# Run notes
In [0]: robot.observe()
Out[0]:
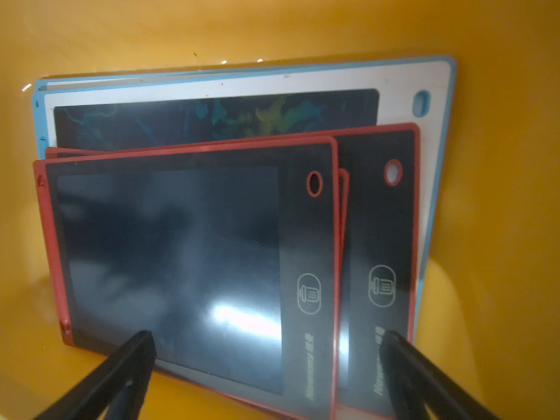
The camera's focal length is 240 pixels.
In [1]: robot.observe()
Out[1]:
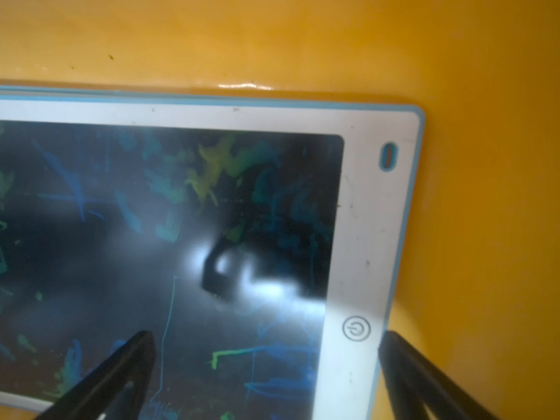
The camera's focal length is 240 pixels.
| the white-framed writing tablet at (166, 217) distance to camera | 4 inches |
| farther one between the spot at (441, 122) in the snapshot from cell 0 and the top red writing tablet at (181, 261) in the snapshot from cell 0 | the top red writing tablet at (181, 261) in the snapshot from cell 0 |
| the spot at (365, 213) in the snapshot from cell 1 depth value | 4 inches |
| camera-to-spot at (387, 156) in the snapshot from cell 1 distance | 4 inches |
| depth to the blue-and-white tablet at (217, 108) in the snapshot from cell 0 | 5 inches |
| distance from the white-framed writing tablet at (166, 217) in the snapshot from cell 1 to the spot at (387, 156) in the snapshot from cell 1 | 4 inches |
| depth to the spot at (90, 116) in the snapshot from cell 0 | 6 inches |
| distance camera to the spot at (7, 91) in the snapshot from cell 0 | 6 inches |
